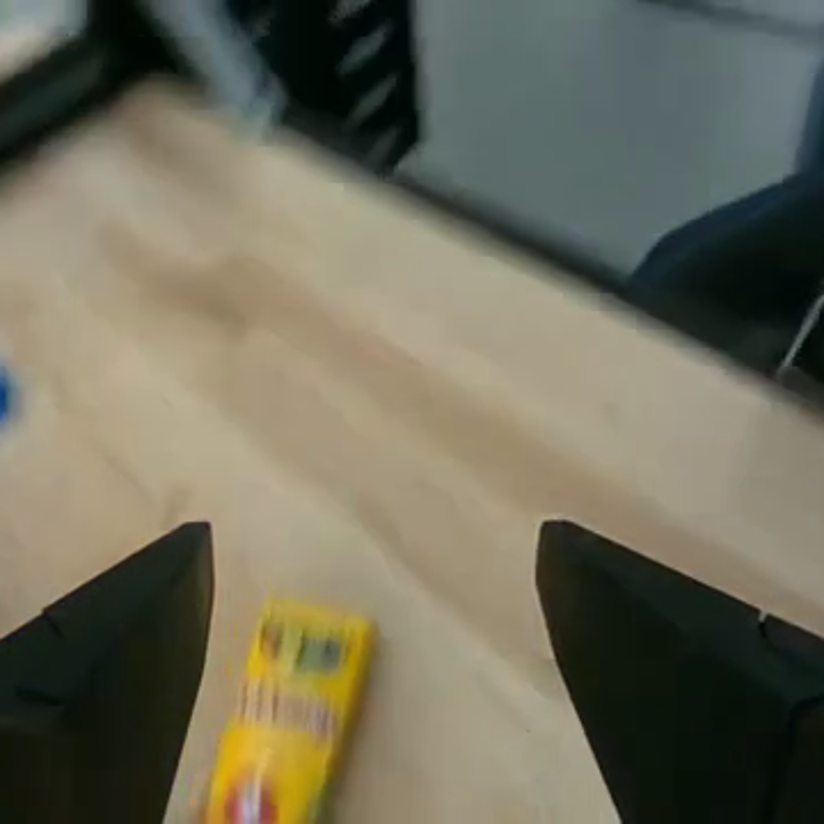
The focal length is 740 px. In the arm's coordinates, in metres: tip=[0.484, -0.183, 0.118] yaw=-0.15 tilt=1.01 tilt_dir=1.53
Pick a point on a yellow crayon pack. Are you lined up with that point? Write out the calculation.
Yellow crayon pack: pixel (284, 740)
Where the gripper would land, going straight down: (436, 759)
Offset right in the image: about -0.040 m
Offset up in the image: about 0.002 m
Image right, in the arm's axes = (cos(yaw), sin(yaw)) = (cos(-0.15), sin(-0.15)) = (0.989, -0.149)
Image up, in the arm's axes = (-sin(yaw), cos(yaw)) = (0.149, 0.989)
Move = offset right * image right + offset up * image up = -0.040 * (0.989, -0.149) + 0.002 * (0.149, 0.989) = (-0.039, 0.008) m
Goal = tip + move = (0.484, -0.183) + (-0.039, 0.008) = (0.445, -0.175) m
Length of the move = sqrt((-0.039)^2 + 0.008^2) = 0.040 m
Lined up (within 0.02 m)? 0.040 >= 0.02, so no
